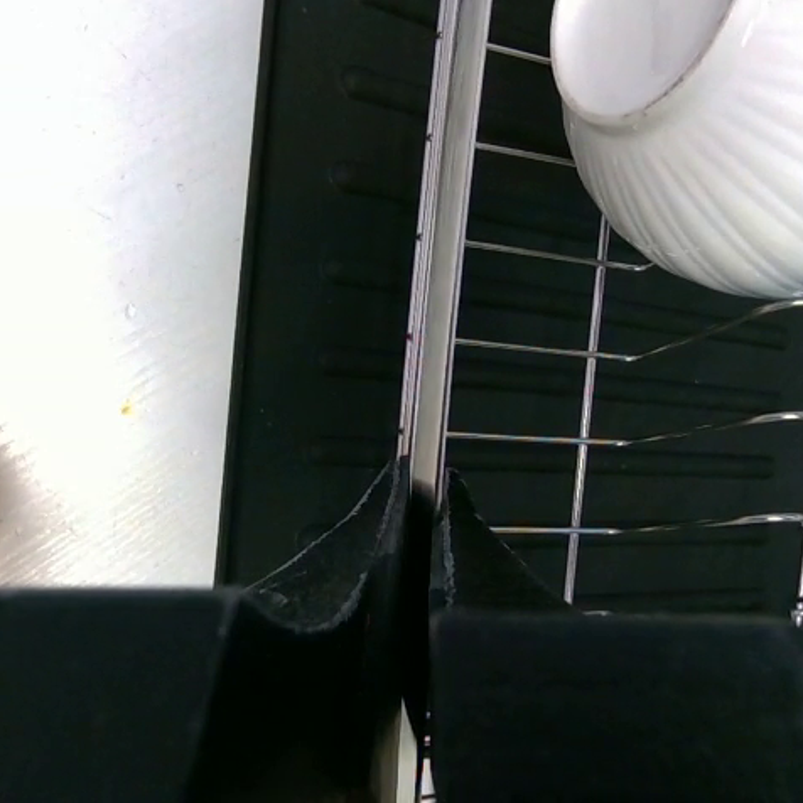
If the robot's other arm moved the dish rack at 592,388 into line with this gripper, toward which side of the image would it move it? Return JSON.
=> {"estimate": "left"}
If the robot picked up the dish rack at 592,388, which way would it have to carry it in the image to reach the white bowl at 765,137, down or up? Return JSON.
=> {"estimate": "up"}
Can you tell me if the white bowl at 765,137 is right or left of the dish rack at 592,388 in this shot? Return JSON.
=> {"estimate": "right"}
